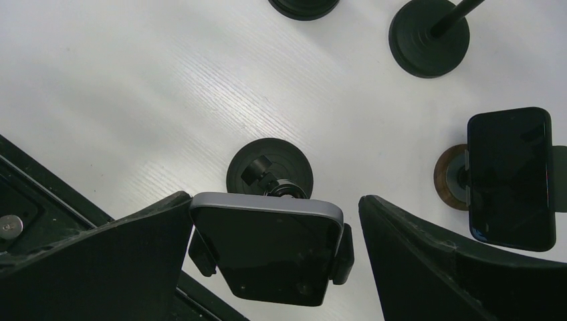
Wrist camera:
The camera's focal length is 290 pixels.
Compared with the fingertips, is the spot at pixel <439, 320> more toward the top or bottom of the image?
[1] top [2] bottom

2

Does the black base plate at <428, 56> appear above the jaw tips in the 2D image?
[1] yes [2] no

1

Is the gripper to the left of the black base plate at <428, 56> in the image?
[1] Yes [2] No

1

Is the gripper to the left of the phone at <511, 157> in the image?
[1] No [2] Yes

2

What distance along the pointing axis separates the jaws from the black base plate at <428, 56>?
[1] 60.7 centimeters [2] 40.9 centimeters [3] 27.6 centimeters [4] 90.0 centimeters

3

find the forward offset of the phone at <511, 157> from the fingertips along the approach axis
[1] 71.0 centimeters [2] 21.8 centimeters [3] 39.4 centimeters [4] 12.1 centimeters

4

